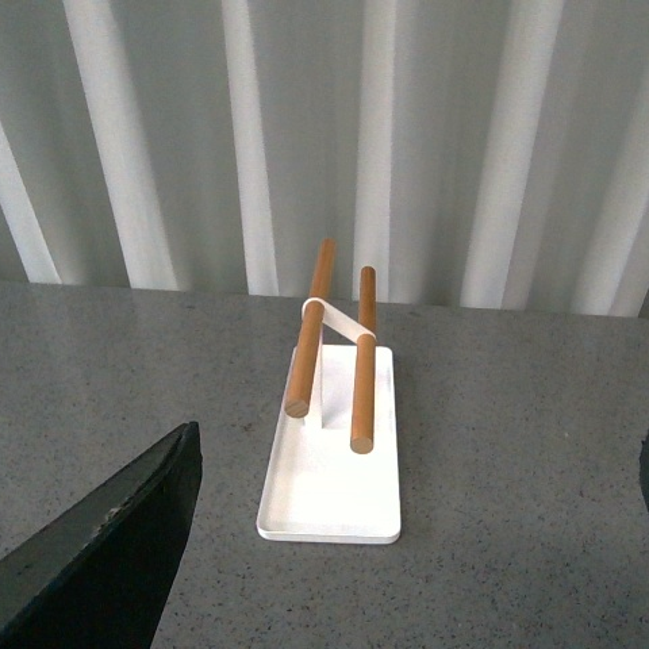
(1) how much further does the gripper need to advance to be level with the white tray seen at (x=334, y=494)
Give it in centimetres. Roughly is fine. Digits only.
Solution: 23
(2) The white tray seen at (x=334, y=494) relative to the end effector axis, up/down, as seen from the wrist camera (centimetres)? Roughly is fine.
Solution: 26 down
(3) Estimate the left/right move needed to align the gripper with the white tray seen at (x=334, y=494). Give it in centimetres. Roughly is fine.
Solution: 3 left
